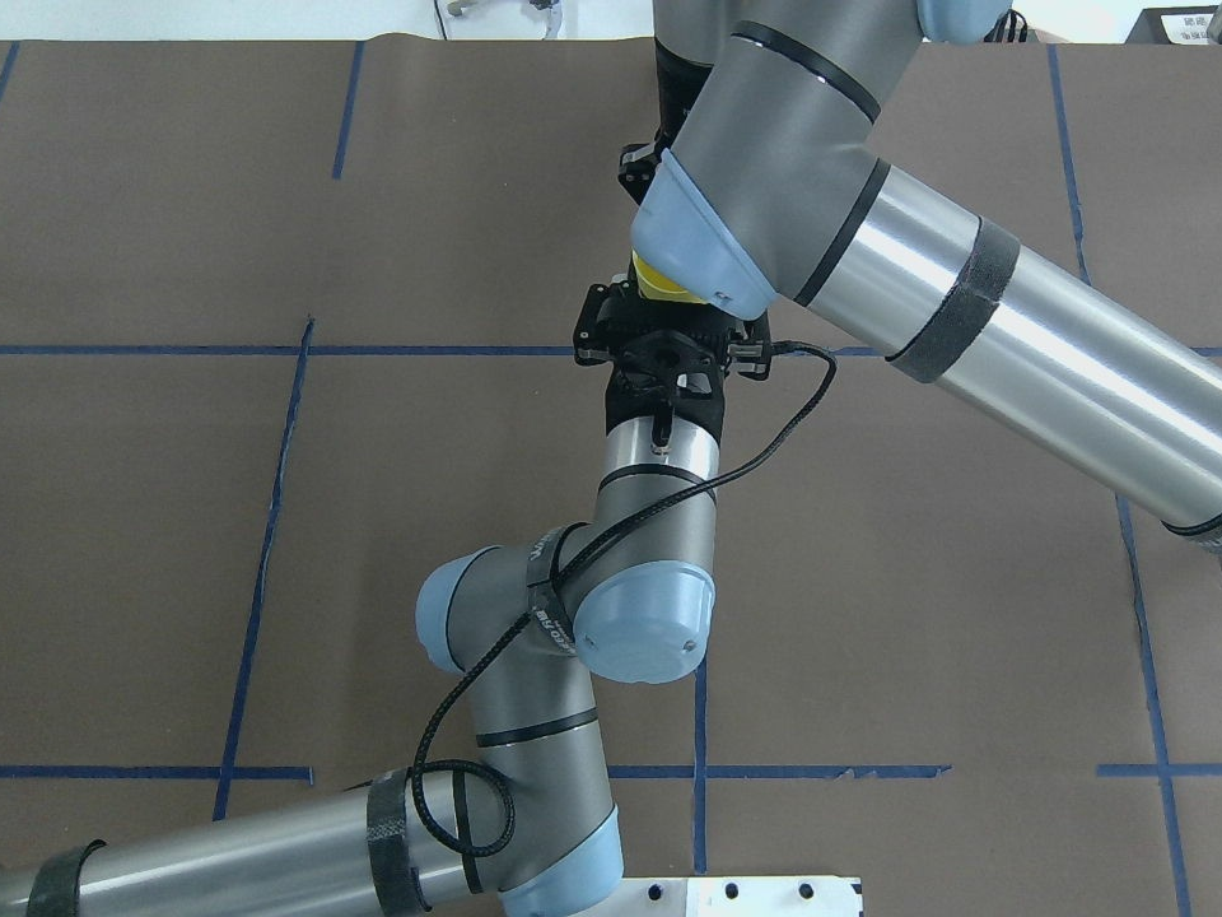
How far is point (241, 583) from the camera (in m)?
0.81
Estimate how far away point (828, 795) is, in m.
0.75
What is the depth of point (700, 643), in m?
0.50
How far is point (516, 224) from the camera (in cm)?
94.8
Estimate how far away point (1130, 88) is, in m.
1.02
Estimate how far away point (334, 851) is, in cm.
49.4
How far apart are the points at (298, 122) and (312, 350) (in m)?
0.29
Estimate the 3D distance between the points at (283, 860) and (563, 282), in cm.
60.0
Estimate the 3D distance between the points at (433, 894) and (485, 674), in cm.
12.4
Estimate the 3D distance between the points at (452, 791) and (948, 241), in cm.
40.9
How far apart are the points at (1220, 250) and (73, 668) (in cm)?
117.8
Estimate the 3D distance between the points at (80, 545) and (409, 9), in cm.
79.5
